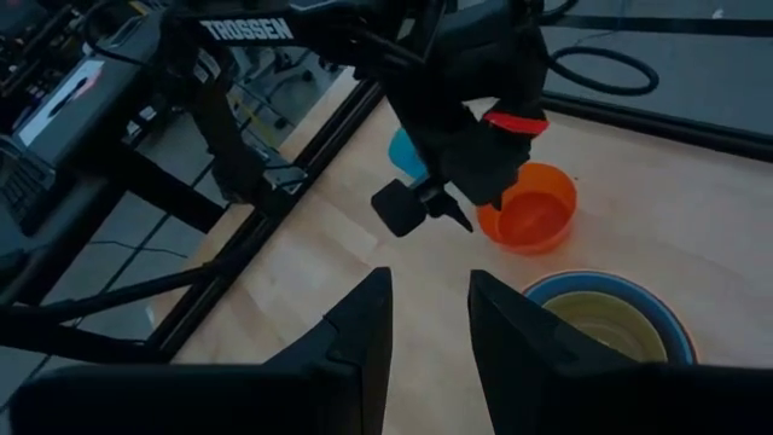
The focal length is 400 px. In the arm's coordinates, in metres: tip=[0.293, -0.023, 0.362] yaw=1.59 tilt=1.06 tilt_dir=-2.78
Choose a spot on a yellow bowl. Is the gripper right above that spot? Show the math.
Yellow bowl: at (608, 319)
Spot straight below the gripper: (602, 431)
Offset right in the image: about 0.035 m
Offset up in the image: about 0.089 m
Image right, in the arm's axes = (cos(yaw), sin(yaw)) = (cos(1.59), sin(1.59)) = (-0.019, 1.000)
Image up, in the arm's axes = (-sin(yaw), cos(yaw)) = (-1.000, -0.019)
Move = offset right * image right + offset up * image up = 0.035 * (-0.019, 1.000) + 0.089 * (-1.000, -0.019) = (-0.090, 0.033) m
Target = tip + move = (0.293, -0.023) + (-0.090, 0.033) = (0.203, 0.010) m
Length of the move = sqrt((-0.090)^2 + 0.033^2) = 0.096 m
Lined up (within 0.02 m)? 0.096 >= 0.02, so no
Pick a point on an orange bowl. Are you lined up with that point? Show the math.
Orange bowl: at (529, 225)
Spot straight below the gripper: (602, 431)
Offset right in the image: about -0.019 m
Offset up in the image: about 0.236 m
Image right, in the arm's axes = (cos(yaw), sin(yaw)) = (cos(1.59), sin(1.59)) = (-0.019, 1.000)
Image up, in the arm's axes = (-sin(yaw), cos(yaw)) = (-1.000, -0.019)
Move = offset right * image right + offset up * image up = -0.019 * (-0.019, 1.000) + 0.236 * (-1.000, -0.019) = (-0.236, -0.023) m
Target = tip + move = (0.293, -0.023) + (-0.236, -0.023) = (0.057, -0.046) m
Length of the move = sqrt((-0.236)^2 + (-0.023)^2) = 0.237 m
Lined up (within 0.02 m)? 0.237 >= 0.02, so no
